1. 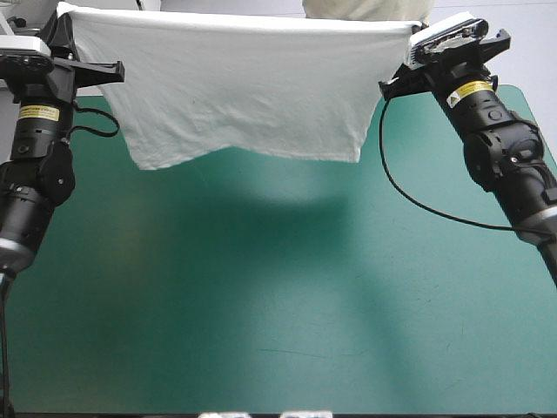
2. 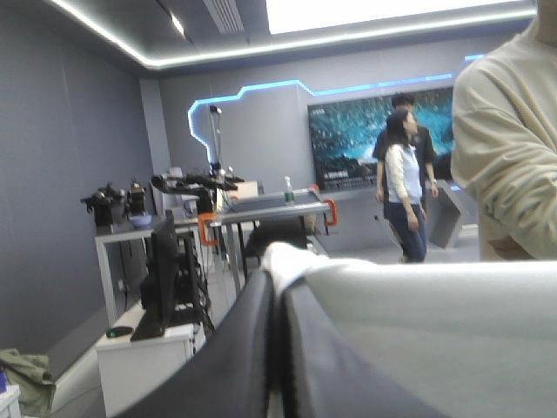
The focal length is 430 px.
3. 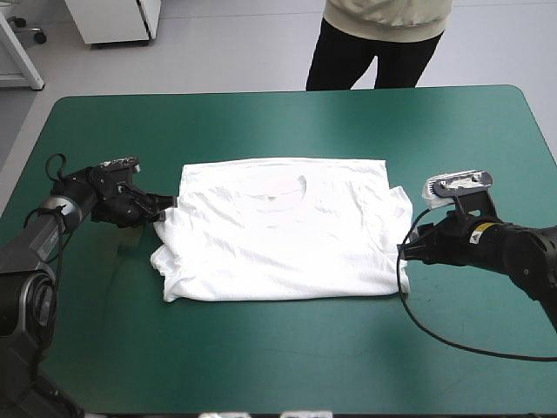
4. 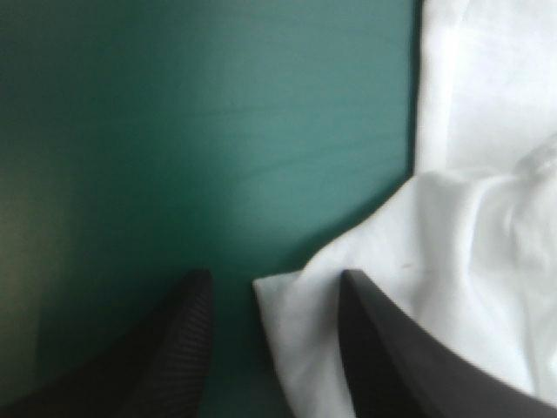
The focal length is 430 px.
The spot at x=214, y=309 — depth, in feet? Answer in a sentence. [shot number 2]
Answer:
That's 10.1 feet.
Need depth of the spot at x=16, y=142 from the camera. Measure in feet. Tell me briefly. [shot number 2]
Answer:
Somewhere near 9.1 feet.
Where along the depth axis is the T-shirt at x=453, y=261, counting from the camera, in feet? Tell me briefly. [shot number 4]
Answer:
Around 0.4 feet.
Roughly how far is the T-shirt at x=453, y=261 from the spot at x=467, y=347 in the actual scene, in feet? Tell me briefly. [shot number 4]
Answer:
Looks like 0.1 feet.
